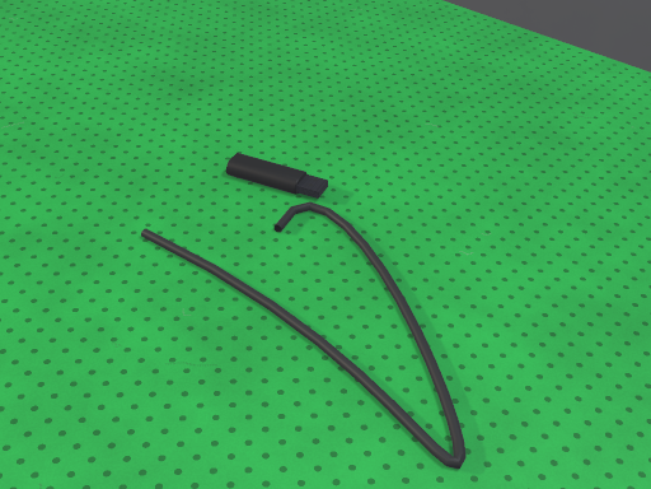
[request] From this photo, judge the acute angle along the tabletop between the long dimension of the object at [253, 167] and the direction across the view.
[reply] Approx. 24°.
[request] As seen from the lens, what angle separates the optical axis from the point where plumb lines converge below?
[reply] Approx. 53°.
